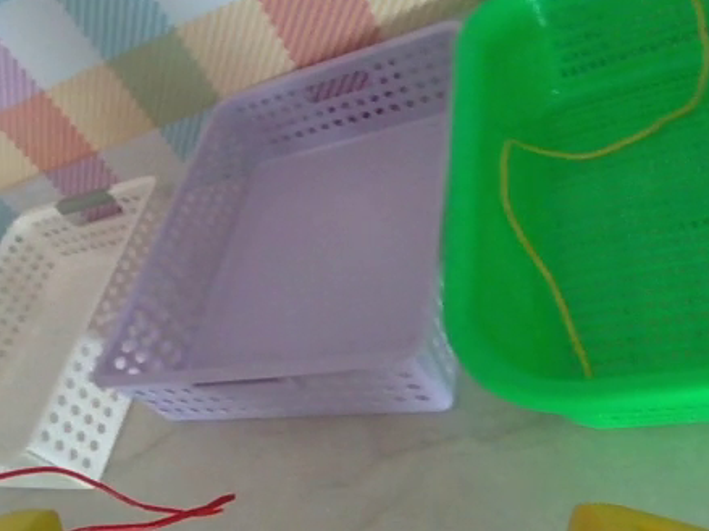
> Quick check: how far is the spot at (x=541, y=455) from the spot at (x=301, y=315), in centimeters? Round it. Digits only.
22
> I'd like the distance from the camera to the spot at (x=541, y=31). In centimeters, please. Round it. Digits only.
52
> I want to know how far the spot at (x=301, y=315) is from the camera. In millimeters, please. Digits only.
510
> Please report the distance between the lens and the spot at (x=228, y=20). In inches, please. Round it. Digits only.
23
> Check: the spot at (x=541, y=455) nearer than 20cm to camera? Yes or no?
no
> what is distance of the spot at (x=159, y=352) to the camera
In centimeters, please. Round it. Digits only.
50
